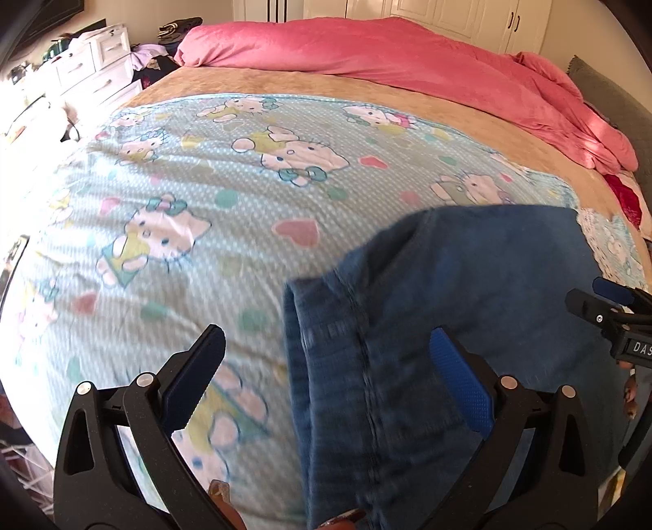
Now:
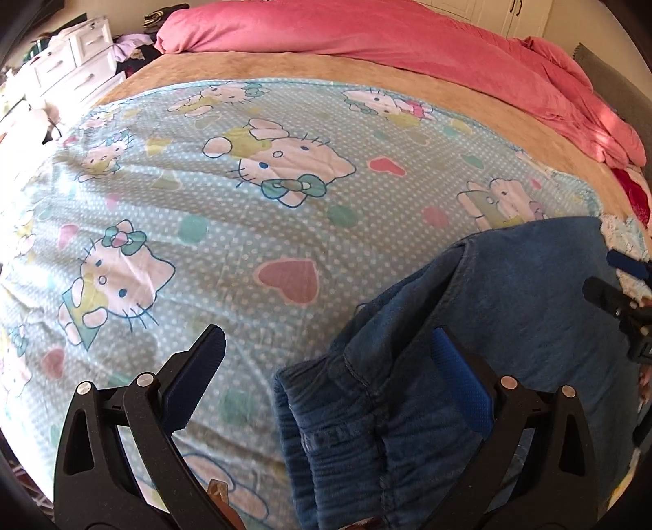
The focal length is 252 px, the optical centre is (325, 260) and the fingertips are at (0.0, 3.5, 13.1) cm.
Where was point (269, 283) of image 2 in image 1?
[283, 233]
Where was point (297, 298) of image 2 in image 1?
[303, 243]
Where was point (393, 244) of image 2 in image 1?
[375, 213]
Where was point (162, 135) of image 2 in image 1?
[195, 135]
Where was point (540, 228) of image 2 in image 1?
[506, 210]
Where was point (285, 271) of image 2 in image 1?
[295, 226]
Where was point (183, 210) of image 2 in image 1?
[219, 186]
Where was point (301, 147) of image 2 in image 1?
[308, 147]
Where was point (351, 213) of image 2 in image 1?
[344, 192]
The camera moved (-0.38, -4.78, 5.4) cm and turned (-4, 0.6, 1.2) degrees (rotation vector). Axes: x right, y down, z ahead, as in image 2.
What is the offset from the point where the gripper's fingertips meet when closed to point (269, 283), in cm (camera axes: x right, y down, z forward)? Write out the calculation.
Match in image 1: (283, 233)
Lens distortion: small
With the camera's turn undone = (283, 233) rotated by (4, -0.6, -1.2) degrees = (279, 216)
Shift in y = 216 - 283 = -67 px
Pixels from centre = 216 - 260 = -44 px
Depth = (focal length * move down - pixels from centre * move ahead) / shift = (252 * (-4.78) - (-44) * 5.4) / (-67) = (-1204.56 - (-237.6)) / (-67) = -966.96 / (-67) = 14.4 cm
Right of the camera = (x - centre x) * depth / focal length = (269 - 325) * 14.4 / 252 = -3.2 cm
Down from the camera = (y - centre y) * depth / focal length = (283 - 260) * 14.4 / 252 = 1.3 cm
From the fingertips = (right, down, depth) - fingertips = (-3.2, 1.3, 14.4) - (0.0, 3.5, 13.1) = (-3.2, -2.2, 1.3) cm
If I closed now, would that point be between the fingertips? no
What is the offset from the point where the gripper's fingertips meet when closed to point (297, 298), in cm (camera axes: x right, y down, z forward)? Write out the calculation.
Match in image 1: (303, 243)
Lens distortion: small
With the camera's turn undone = (303, 243) rotated by (4, -0.6, -1.2) degrees = (300, 226)
Shift in y = 226 - 298 = -72 px
Pixels from centre = 226 - 260 = -34 px
Depth = (focal length * move down - pixels from centre * move ahead) / shift = (252 * (-4.78) - (-34) * 5.4) / (-72) = (-1204.56 - (-183.6)) / (-72) = -1020.96 / (-72) = 14.2 cm
Right of the camera = (x - centre x) * depth / focal length = (297 - 325) * 14.2 / 252 = -1.6 cm
Down from the camera = (y - centre y) * depth / focal length = (298 - 260) * 14.2 / 252 = 2.1 cm
From the fingertips = (right, down, depth) - fingertips = (-1.6, 2.1, 14.2) - (0.0, 3.5, 13.1) = (-1.6, -1.4, 1.1) cm
If I closed now, would that point be between the fingertips? maybe
